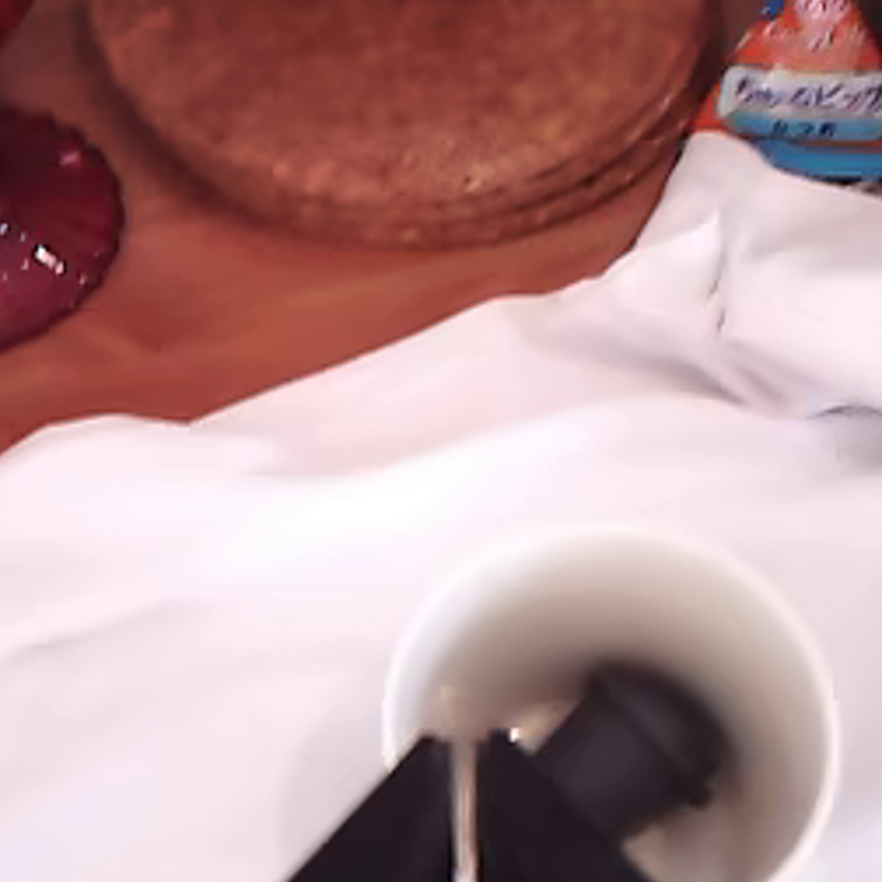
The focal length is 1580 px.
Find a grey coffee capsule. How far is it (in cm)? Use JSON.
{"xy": [635, 740], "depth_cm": 33.1}
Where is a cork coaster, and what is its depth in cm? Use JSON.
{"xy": [404, 50], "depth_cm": 46.0}
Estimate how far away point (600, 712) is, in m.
0.337
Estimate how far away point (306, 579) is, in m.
0.384
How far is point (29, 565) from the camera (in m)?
0.386
